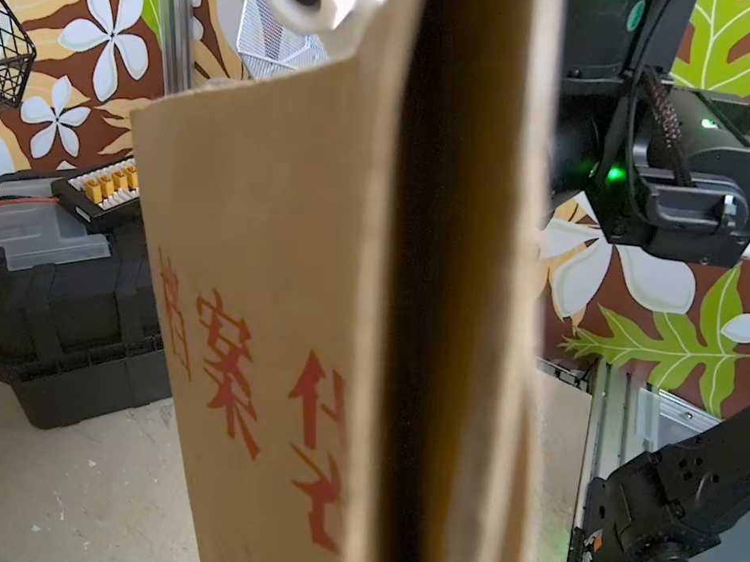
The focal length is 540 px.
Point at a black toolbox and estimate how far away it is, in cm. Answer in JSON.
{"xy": [68, 300], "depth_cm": 46.3}
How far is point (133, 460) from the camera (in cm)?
55.3
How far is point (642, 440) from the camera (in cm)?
70.7
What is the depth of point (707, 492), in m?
0.43
